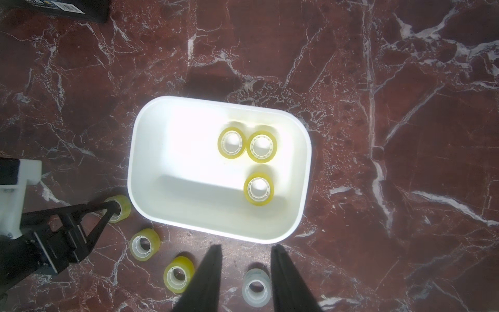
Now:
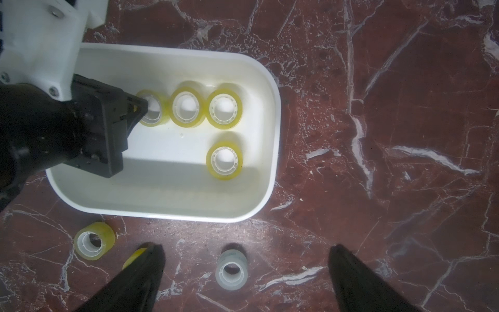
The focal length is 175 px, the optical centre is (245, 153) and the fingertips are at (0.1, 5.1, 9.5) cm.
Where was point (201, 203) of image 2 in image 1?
[237, 223]
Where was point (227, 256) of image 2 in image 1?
[253, 274]
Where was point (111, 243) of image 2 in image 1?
[157, 248]
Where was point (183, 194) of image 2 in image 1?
[221, 213]
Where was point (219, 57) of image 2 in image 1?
[265, 111]
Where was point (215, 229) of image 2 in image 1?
[244, 247]
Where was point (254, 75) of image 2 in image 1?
[289, 125]
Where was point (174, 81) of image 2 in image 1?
[223, 120]
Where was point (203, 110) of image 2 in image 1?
[245, 146]
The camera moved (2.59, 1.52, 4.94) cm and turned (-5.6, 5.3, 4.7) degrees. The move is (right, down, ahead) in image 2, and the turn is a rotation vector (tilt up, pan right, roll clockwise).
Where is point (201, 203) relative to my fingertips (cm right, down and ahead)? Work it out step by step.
Match in image 1: (237, 223)
Lens distortion: small
Corrected for the turn = (237, 223) rotated by (5.6, -5.3, -4.7) degrees = (226, 205)
Disparity in x = 226 − 201 = 25 px
Pixels from centre = 226 − 245 = -19 px
Depth = (focal length × move right − pixels from centre × move ahead) / disparity = (175 × 2.59 − (-19) × 4.94) / 25 = (453.25 − (-93.86)) / 25 = 547.11 / 25 = 21.9 cm
Right of the camera ≈ -5.5 cm
Down from the camera ≈ 5.8 cm
From the fingertips = (right, down, depth) − fingertips = (-5.5, 5.8, 21.9) − (0.1, 5.1, 9.5) = (-5.6, 0.7, 12.4) cm
Between the fingers? no
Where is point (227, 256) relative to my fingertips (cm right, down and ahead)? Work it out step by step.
Match in image 1: (253, 274)
Lens distortion: small
Corrected for the turn = (253, 274) rotated by (5.6, -5.3, -4.7) degrees = (245, 250)
Disparity in x = 245 − 227 = 18 px
Pixels from centre = 245 − 245 = 0 px
Depth = (focal length × move right − pixels from centre × move ahead) / disparity = (175 × 2.59 − 0 × 4.94) / 18 = (453.25 − 0) / 18 = 453.25 / 18 = 25.2 cm
Right of the camera ≈ -2.6 cm
Down from the camera ≈ 13.8 cm
From the fingertips = (right, down, depth) − fingertips = (-2.6, 13.8, 25.2) − (0.1, 5.1, 9.5) = (-2.7, 8.7, 15.7) cm
Between the fingers? no
